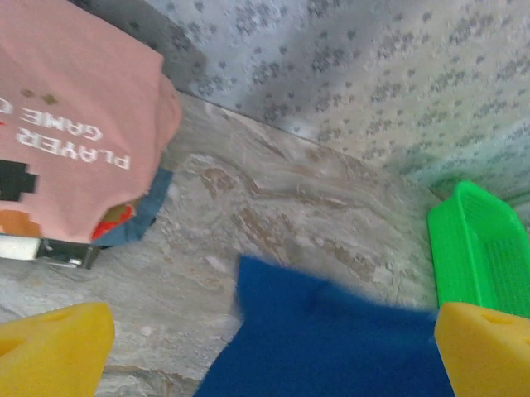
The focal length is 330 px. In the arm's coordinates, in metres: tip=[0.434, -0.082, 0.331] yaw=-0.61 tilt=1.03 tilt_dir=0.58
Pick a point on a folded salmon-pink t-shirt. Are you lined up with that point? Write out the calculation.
Folded salmon-pink t-shirt: pixel (66, 116)
Where the gripper would land if lowered vertically: (113, 350)
Gap right in the picture ≈ -0.089 m
Gap up in the picture ≈ 0.165 m
Picture right, in the arm's axes = (cos(yaw), sin(yaw)) = (cos(-0.61), sin(-0.61)) = (0.820, -0.573)
Picture up, in the arm's axes = (-sin(yaw), cos(yaw)) = (0.573, 0.820)
Move = gap right * picture right + gap up * picture up = -0.089 * (0.820, -0.573) + 0.165 * (0.573, 0.820) = (0.022, 0.186) m
Goal = tip + move = (0.434, -0.082) + (0.022, 0.186) = (0.456, 0.104) m
Distance to move = sqrt(0.022^2 + 0.186^2) = 0.187 m
Lined up (within 0.02 m)? 0.187 >= 0.02, so no
